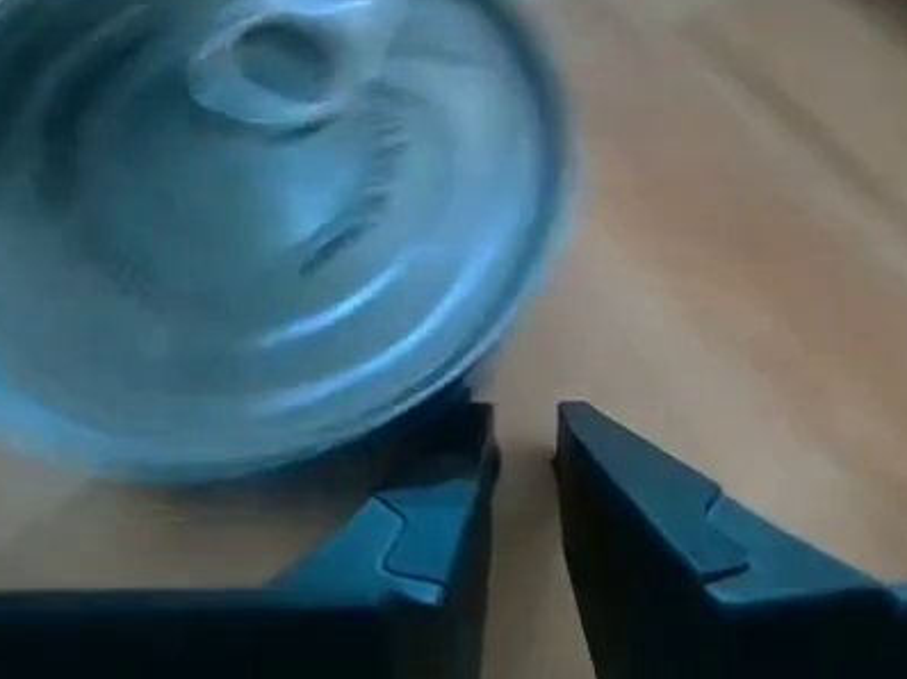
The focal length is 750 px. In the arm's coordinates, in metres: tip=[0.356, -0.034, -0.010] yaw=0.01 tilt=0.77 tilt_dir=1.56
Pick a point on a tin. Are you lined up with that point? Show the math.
Tin: pixel (213, 187)
Where the gripper would land if lowered vertically: (528, 440)
Gap right in the picture ≈ -0.046 m
Gap up in the picture ≈ 0.031 m
Picture right, in the arm's axes = (cos(yaw), sin(yaw)) = (cos(0.01), sin(0.01)) = (1.000, 0.010)
Picture up, in the arm's axes = (-sin(yaw), cos(yaw)) = (-0.010, 1.000)
Move = gap right × picture right + gap up × picture up = -0.046 × (1.000, 0.010) + 0.031 × (-0.010, 1.000) = (-0.046, 0.031) m
New position = tip + move = (0.356, -0.034) + (-0.046, 0.031) = (0.310, -0.003) m
Distance to move = √((-0.046)² + 0.031²) = 0.055 m
Lined up (within 0.02 m)? 0.055 ≥ 0.02, so no
